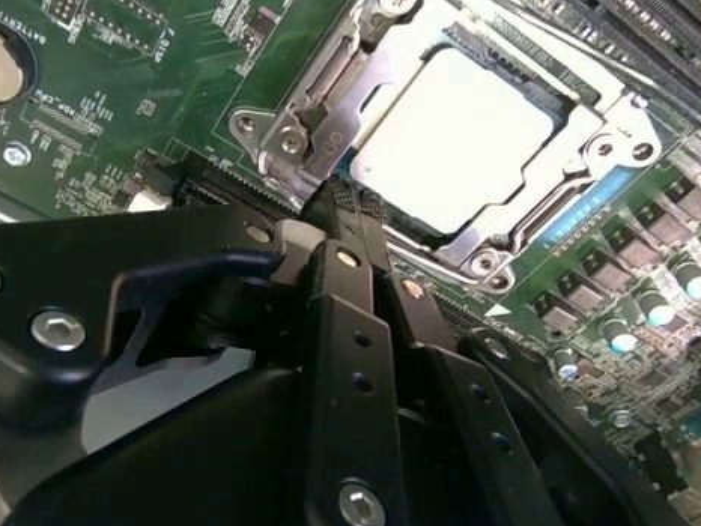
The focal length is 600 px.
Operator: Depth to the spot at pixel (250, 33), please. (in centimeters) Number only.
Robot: 14.9
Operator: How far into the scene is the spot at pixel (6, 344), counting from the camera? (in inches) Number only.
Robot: 2.4
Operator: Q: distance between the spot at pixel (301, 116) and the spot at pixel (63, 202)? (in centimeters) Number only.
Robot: 8.1
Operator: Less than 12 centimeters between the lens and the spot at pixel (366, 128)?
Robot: no
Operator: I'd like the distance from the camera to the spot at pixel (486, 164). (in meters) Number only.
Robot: 0.164
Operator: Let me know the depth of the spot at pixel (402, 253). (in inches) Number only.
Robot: 7.2
